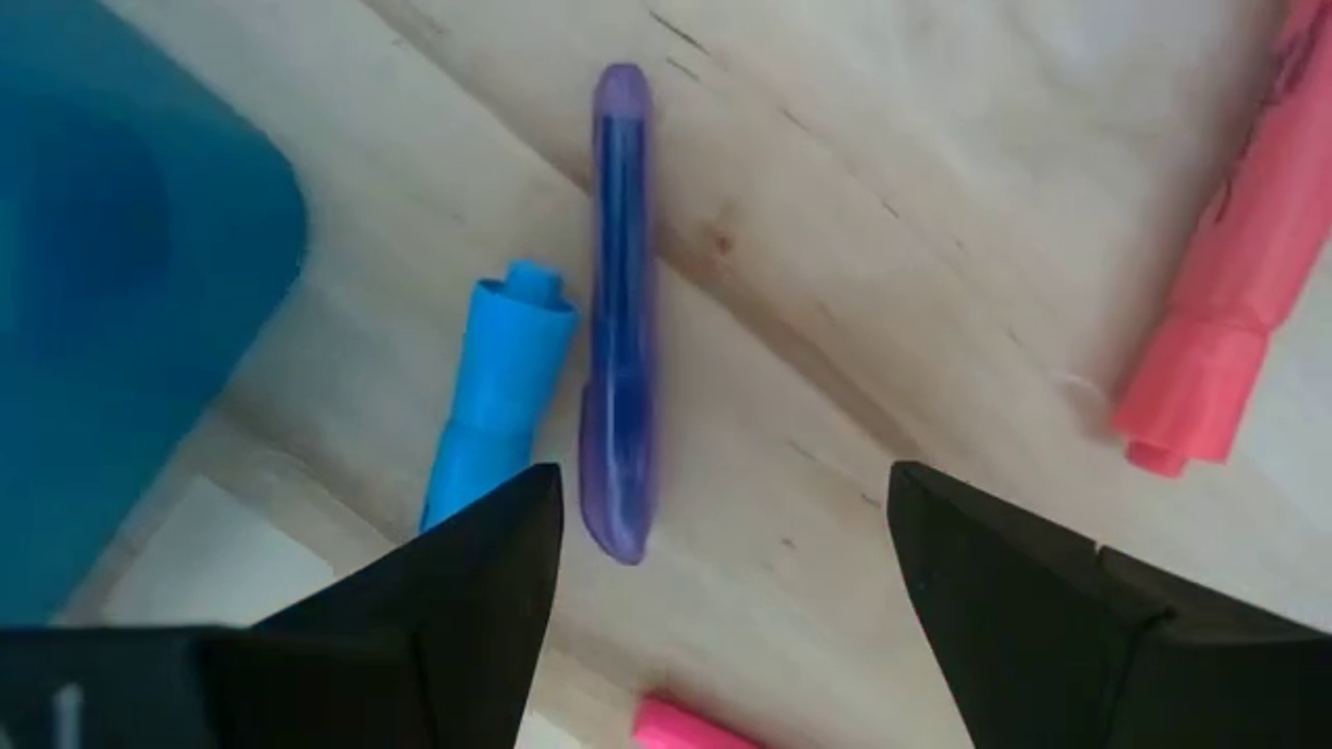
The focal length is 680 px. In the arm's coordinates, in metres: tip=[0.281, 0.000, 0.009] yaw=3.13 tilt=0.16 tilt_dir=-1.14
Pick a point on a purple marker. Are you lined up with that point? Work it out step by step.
Purple marker: pixel (617, 435)
Spot straight below the gripper: (732, 450)
Offset right in the image ≈ -0.021 m
Offset up in the image ≈ 0.006 m
Image right, in the arm's axes = (cos(yaw), sin(yaw)) = (cos(3.13), sin(3.13)) = (-1.000, 0.012)
Image up, in the arm's axes = (-sin(yaw), cos(yaw)) = (-0.012, -1.000)
Move = offset right · image right + offset up · image up = -0.021 · (-1.000, 0.012) + 0.006 · (-0.012, -1.000) = (0.021, -0.006) m
New position = tip + move = (0.281, 0.000) + (0.021, -0.006) = (0.302, -0.006) m
Length of the move = √(0.021² + (-0.006)²) = 0.022 m
Lined up (within 0.02 m)? 0.022 ≥ 0.02, so no
